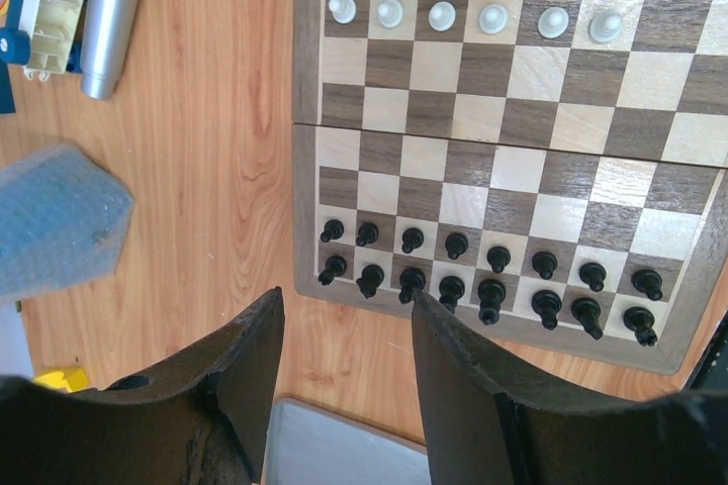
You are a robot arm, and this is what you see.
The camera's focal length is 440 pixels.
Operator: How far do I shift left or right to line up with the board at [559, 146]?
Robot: right 12.9 cm
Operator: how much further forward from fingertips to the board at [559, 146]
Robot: about 13.7 cm
